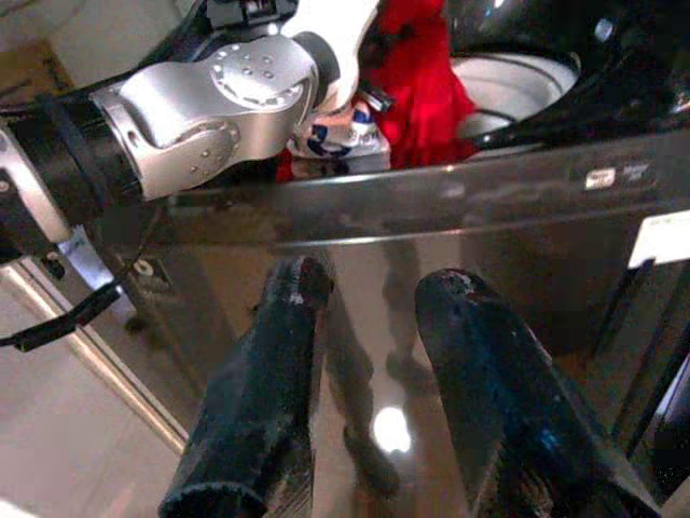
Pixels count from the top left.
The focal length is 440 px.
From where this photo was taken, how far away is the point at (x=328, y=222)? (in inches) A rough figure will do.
~13 inches
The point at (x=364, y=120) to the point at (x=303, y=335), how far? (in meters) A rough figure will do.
~0.32 meters
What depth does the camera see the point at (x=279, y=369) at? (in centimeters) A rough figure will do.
~6 centimeters
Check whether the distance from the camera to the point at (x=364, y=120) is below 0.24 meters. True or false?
false
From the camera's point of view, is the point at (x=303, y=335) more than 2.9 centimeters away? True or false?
true
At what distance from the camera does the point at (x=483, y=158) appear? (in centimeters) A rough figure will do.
~29 centimeters
